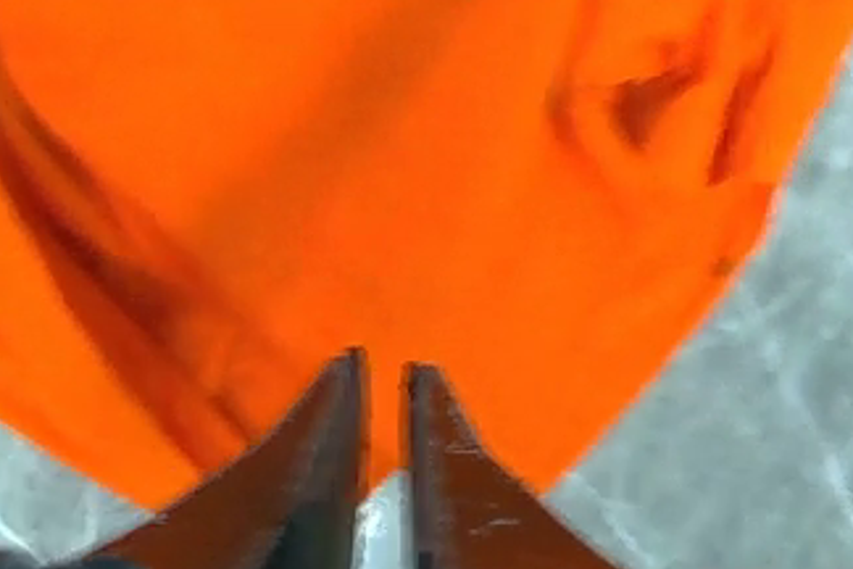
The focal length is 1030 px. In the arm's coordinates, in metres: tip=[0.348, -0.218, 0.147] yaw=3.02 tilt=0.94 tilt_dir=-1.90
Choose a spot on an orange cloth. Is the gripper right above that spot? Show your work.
Orange cloth: at (222, 6)
Going straight down, the gripper lands at: (272, 342)
Gap right in the picture ~ -0.016 m
Gap up in the picture ~ 0.085 m
Picture right, in the arm's axes = (cos(yaw), sin(yaw)) = (cos(3.02), sin(3.02)) = (-0.993, 0.121)
Picture up, in the arm's axes = (-sin(yaw), cos(yaw)) = (-0.121, -0.993)
Move = gap right * picture right + gap up * picture up = -0.016 * (-0.993, 0.121) + 0.085 * (-0.121, -0.993) = (0.006, -0.086) m
Goal = tip + move = (0.348, -0.218) + (0.006, -0.086) = (0.354, -0.304) m
Length of the move = sqrt(0.006**2 + (-0.086)**2) = 0.086 m
Lined up (within 0.02 m)? 0.086 >= 0.02, so no
